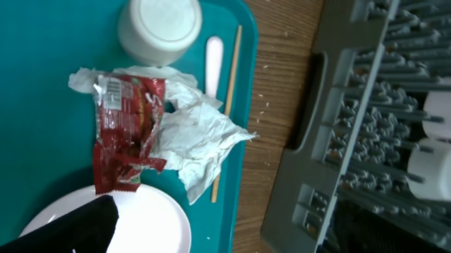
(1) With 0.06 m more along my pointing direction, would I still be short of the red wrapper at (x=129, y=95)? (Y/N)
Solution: Y
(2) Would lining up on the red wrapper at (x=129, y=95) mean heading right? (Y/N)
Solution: N
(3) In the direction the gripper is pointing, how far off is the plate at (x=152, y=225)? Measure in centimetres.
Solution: 13.2
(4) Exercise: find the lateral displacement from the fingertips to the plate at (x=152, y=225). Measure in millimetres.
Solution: 93 to the left
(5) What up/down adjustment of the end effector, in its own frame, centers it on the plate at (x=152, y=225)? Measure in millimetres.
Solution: 166 down
